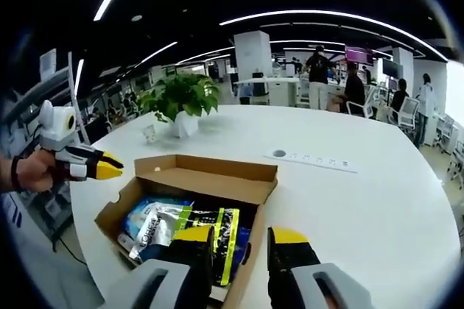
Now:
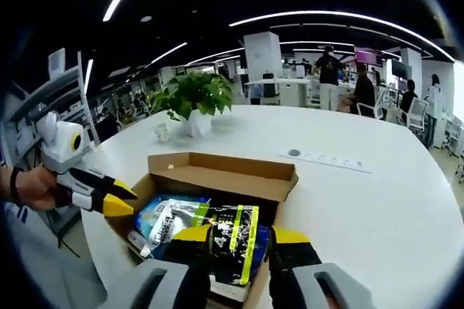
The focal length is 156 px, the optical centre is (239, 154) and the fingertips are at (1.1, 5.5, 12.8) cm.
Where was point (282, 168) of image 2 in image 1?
[265, 169]
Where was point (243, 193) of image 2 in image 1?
[224, 196]
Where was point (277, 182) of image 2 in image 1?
[259, 183]
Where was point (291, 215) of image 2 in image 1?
[273, 217]
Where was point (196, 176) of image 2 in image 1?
[181, 178]
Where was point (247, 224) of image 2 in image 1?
[227, 227]
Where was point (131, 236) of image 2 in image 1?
[121, 238]
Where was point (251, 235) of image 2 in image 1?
[231, 237]
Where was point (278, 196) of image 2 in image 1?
[259, 199]
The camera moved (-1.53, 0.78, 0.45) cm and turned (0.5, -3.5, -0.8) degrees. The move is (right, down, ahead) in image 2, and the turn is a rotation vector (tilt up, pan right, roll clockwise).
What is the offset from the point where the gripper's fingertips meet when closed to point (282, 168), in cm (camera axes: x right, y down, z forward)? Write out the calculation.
Match in image 1: (265, 169)
Lens distortion: small
With the camera's turn undone = (265, 169) rotated by (-0.5, 3.5, 0.8) degrees = (275, 171)
Shift in x = 275 - 282 = -7 px, too small to triangulate
Estimated depth ≈ 34.3 cm
Right of the camera = (x - centre x) · depth / focal length = (282 - 239) · 34.3 / 156 = 9.5 cm
Down from the camera = (y - centre y) · depth / focal length = (168 - 154) · 34.3 / 156 = 3.1 cm
Offset = (right, down, depth) - fingertips = (9.5, 3.1, 34.3) - (1.1, 5.5, 12.8) = (8.4, -2.4, 21.5) cm
Would the fingertips close on that exact spot? no
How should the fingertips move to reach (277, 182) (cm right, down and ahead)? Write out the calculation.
Match in image 1: (259, 183)
Lens distortion: small
With the camera's turn undone = (259, 183) rotated by (-0.5, 3.5, 0.8) degrees = (268, 185)
Shift in x = 268 - 277 = -9 px, too small to triangulate
Estimated depth ≈ 32.3 cm
Right of the camera ≈ 8.0 cm
Down from the camera ≈ 5.9 cm
Offset = (right, down, depth) - fingertips = (8.0, 5.9, 32.3) - (1.1, 5.5, 12.8) = (6.9, 0.4, 19.5) cm
Would the fingertips close on that exact spot? no
